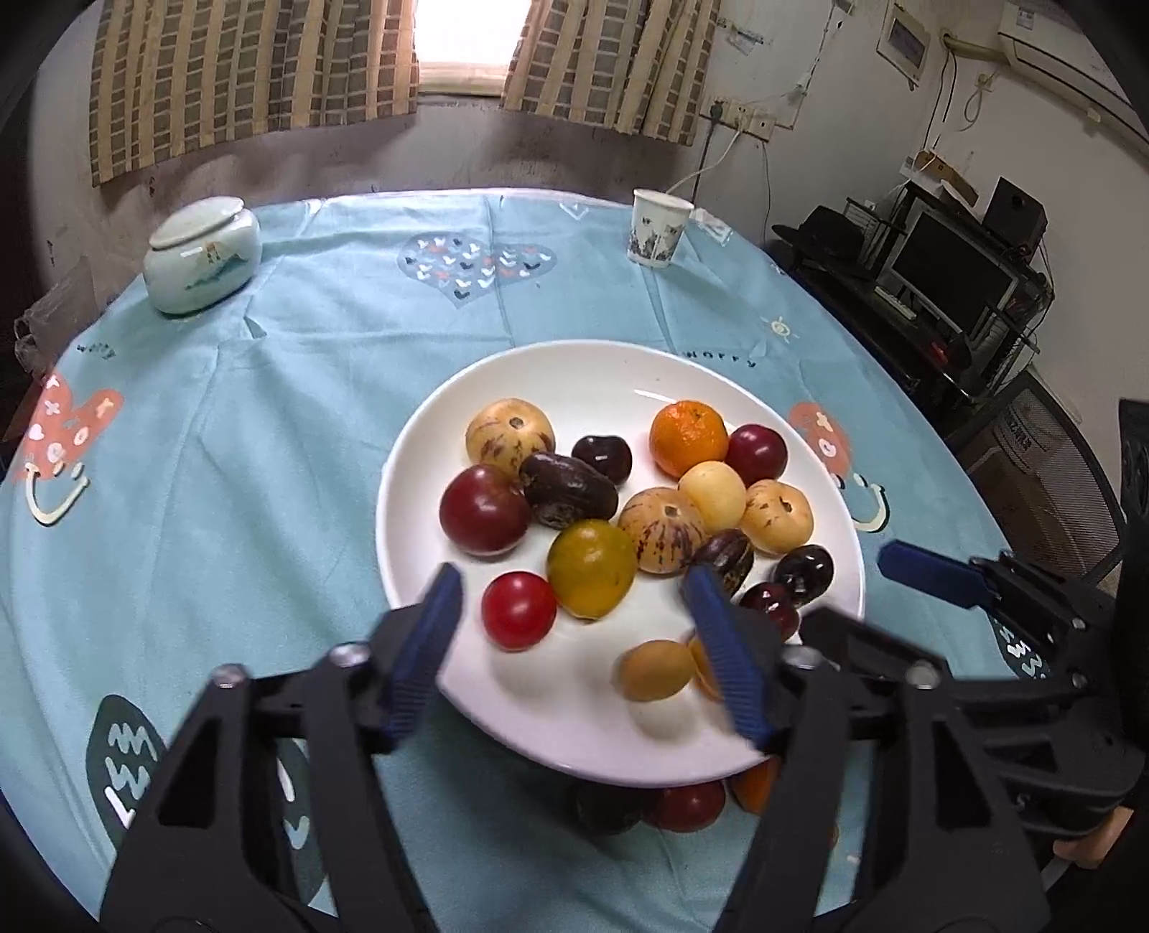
Q: Suppose the paper cup at (660,215) gets carried past the dark fruit at (485,513) to its far side. Would it go right or left across the image?
A: left
Q: Looking from the camera, should the label 'the pale ceramic jar at (225,254) is on the left of the paper cup at (660,215)' be rejected?
A: no
Q: Imagine walking toward the camera from a point far beyond both objects along its line of sight. Which would you reach second, the paper cup at (660,215) or the dark fruit at (485,513)?
A: the dark fruit
Q: Moving at the same steady speed straight from the camera, which could the gripper reach last, the pale ceramic jar at (225,254) or the dark fruit at (485,513)?
A: the pale ceramic jar
Q: Quick one: tapping the pale ceramic jar at (225,254) to move it nearer the red tomato at (520,607). right or left side, as seen in the image?
A: left
